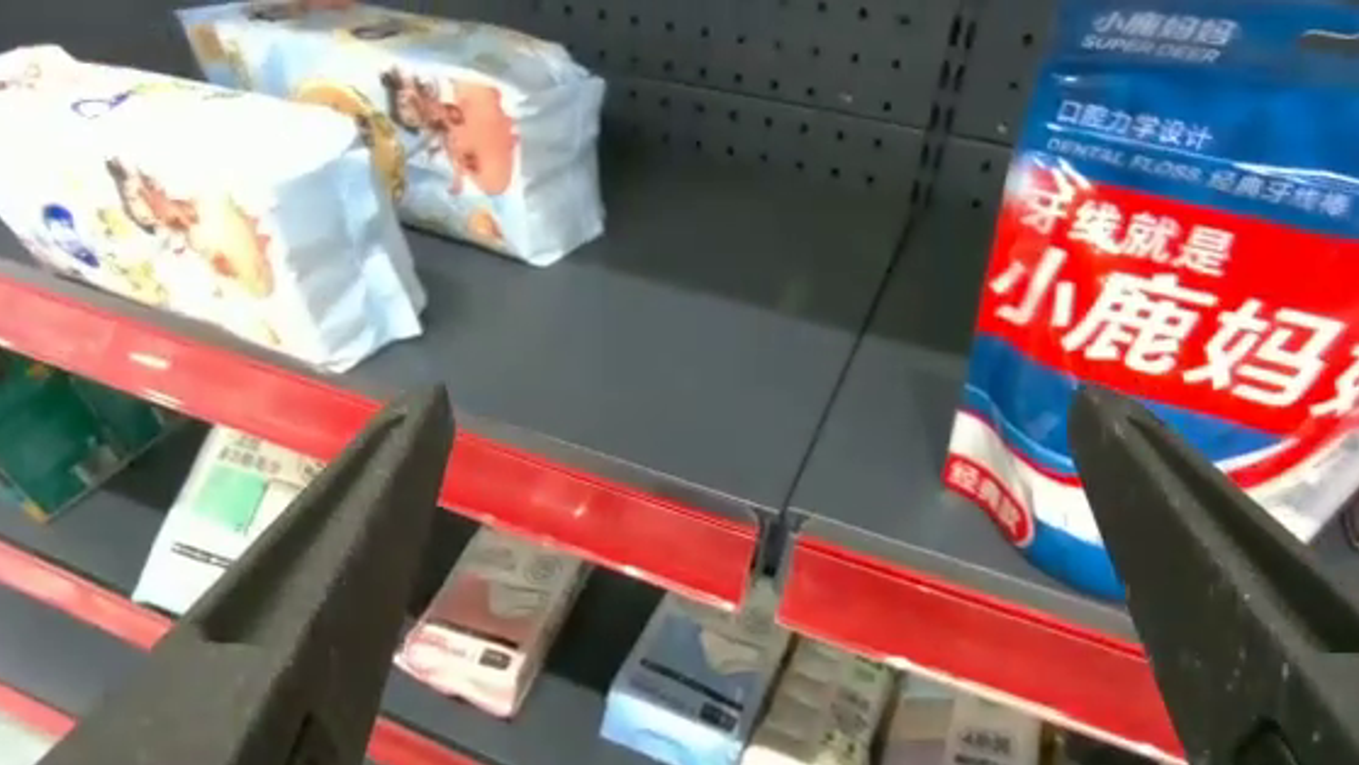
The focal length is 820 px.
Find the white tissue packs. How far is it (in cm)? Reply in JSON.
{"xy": [186, 208], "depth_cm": 33.8}
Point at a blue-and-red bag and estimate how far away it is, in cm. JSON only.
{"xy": [1236, 291], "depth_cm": 24.9}
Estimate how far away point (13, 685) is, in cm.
106.3
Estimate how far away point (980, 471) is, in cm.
32.3
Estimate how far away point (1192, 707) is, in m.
0.096
